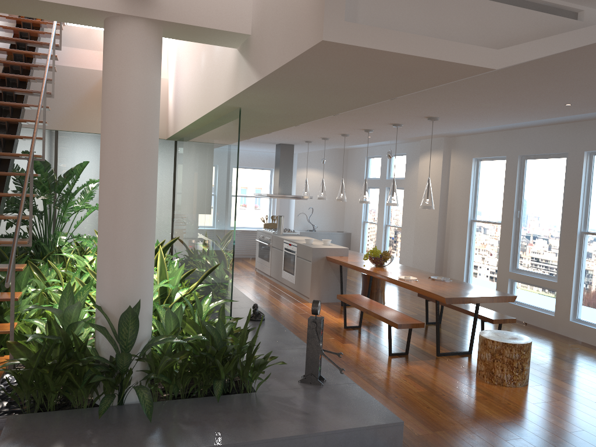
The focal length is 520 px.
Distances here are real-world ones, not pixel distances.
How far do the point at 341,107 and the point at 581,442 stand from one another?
9.54ft

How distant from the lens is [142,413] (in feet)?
9.47

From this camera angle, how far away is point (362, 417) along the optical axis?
9.83 ft

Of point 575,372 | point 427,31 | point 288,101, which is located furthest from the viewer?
point 575,372

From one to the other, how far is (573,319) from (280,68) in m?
5.66

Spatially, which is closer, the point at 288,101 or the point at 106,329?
the point at 106,329

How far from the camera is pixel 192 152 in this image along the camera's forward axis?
590 centimetres

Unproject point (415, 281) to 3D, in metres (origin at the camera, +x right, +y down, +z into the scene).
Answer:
(1.33, 0.66, 5.87)

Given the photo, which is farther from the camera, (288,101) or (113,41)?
(288,101)

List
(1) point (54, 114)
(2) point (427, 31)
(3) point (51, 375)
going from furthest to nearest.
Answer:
(1) point (54, 114) > (3) point (51, 375) > (2) point (427, 31)

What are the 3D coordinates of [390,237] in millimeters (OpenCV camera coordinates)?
(1927, 284, 10715)

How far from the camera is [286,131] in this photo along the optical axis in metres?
7.61

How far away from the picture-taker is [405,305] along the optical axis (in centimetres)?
790

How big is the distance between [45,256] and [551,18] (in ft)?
17.3

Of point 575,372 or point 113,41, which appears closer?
point 113,41

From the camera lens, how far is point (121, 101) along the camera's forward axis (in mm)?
2895

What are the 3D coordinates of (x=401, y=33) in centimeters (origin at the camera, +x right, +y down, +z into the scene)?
(44, -81, 220)

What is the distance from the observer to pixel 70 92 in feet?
21.8

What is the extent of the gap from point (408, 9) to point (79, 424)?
2648 mm

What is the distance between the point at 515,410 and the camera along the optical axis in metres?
4.14

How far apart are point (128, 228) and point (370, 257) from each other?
4.41 metres

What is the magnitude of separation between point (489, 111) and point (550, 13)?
2379 millimetres

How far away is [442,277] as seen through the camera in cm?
608
